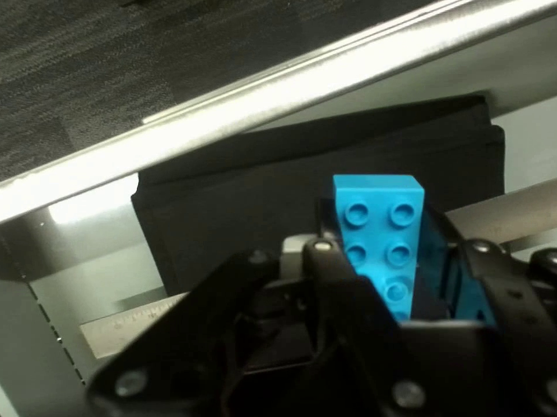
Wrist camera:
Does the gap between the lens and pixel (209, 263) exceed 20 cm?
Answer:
yep
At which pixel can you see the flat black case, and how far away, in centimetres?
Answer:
(260, 196), 30.8 cm
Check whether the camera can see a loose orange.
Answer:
nope
